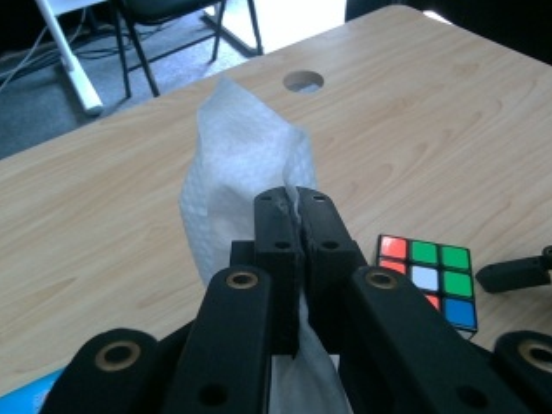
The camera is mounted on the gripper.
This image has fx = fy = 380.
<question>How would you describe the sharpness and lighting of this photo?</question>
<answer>The photo is slightly soft and grainy, with bright light coming from the background.</answer>
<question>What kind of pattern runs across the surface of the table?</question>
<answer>Light wood grain</answer>
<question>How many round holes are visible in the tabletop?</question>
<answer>One</answer>
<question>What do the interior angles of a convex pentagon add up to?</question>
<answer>The interior angles of a convex pentagon add up to 540 degrees.</answer>
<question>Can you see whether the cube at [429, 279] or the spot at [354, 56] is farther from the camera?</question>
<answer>the spot at [354, 56]</answer>
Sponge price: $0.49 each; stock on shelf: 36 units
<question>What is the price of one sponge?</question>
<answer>$0.49</answer>
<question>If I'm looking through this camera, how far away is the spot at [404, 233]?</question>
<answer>roughly 31.7 cm</answer>
